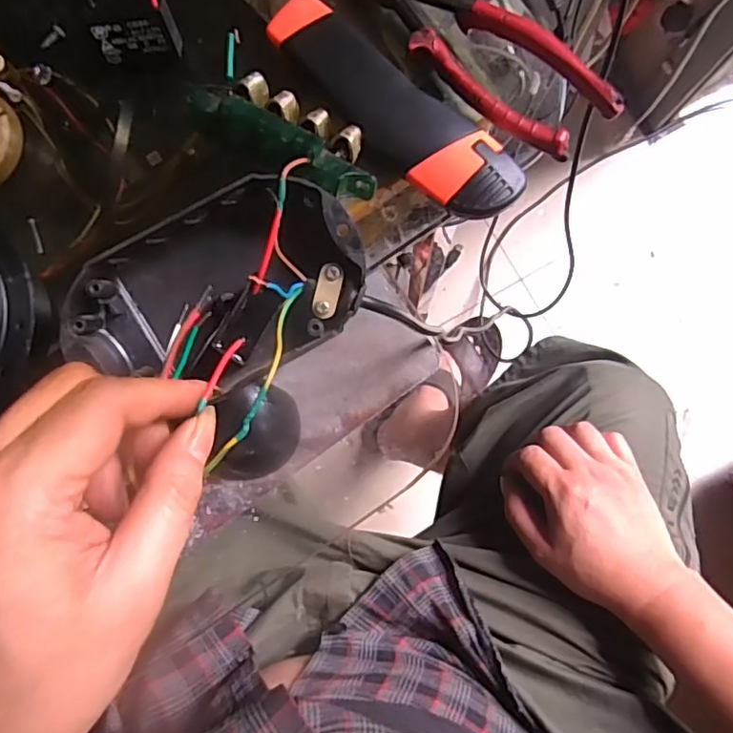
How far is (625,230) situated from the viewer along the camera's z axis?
1142mm

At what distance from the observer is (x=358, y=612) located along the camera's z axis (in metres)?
0.476

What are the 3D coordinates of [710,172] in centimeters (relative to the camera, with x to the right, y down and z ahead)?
(68.9, -38.9, 116.2)

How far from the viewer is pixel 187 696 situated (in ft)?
1.402

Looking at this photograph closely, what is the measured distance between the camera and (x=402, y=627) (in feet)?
1.563

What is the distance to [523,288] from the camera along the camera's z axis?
1.133m

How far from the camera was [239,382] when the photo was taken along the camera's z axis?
0.829 feet

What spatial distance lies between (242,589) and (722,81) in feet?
4.320

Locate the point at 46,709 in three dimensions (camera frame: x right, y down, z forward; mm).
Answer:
(-91, 98, 175)

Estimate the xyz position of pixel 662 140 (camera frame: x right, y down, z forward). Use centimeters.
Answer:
(59.6, -45.4, 116.8)

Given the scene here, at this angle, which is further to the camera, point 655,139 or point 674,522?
point 655,139

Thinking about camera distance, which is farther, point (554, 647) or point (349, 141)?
point (554, 647)

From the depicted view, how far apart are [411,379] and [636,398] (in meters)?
0.243

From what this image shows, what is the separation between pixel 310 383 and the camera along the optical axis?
0.409m

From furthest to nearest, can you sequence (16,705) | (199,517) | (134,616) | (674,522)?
(674,522) → (199,517) → (134,616) → (16,705)

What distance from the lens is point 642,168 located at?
115.1 centimetres

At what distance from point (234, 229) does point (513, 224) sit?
3.121ft

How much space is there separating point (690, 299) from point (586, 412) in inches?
30.57

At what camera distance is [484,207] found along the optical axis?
26.7cm

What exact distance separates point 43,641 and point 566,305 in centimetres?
109.2

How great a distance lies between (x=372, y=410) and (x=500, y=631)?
212mm

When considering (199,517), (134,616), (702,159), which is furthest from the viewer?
(702,159)
